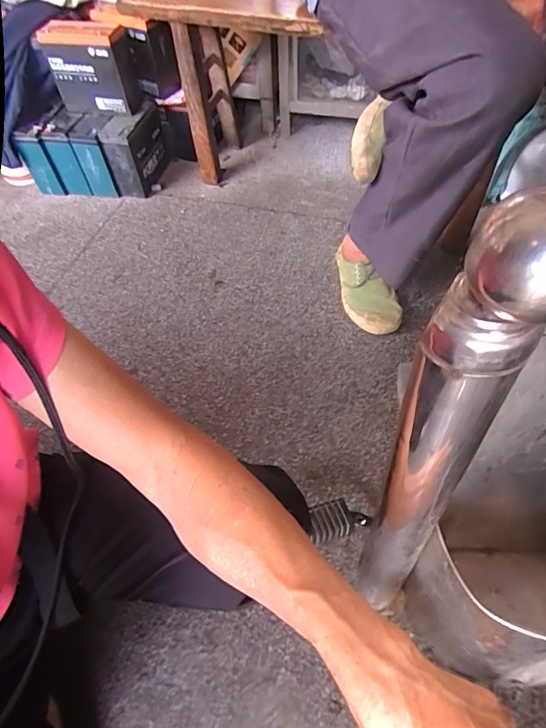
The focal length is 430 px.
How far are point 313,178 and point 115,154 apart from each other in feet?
1.73

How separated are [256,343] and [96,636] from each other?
1.803 ft

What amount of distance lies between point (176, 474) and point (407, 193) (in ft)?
1.83

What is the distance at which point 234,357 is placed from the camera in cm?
85.7

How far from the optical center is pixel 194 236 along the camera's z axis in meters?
1.09

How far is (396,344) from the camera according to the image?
857 mm

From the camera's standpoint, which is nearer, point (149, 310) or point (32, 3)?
point (149, 310)

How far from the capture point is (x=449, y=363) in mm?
133

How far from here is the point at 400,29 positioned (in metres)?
0.56

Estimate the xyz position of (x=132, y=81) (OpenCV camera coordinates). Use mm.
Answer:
(-371, -744, 1124)

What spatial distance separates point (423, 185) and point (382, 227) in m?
0.17

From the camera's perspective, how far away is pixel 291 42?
3.730 ft

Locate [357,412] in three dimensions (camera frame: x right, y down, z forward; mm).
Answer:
(154, 87, 771)

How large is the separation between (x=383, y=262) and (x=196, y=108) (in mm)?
612

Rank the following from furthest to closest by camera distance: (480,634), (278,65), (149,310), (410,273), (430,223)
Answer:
1. (278,65)
2. (149,310)
3. (410,273)
4. (430,223)
5. (480,634)

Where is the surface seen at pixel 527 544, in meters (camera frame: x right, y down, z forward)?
(0.220, 0.156, 0.369)

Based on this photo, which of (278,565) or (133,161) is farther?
(133,161)

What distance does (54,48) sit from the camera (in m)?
1.01

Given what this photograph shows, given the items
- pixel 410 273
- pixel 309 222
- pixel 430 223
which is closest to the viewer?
pixel 430 223

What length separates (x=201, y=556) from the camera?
304mm

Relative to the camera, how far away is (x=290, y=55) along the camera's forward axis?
116.0 cm

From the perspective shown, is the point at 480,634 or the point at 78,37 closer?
the point at 480,634

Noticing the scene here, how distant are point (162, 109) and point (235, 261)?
0.52m
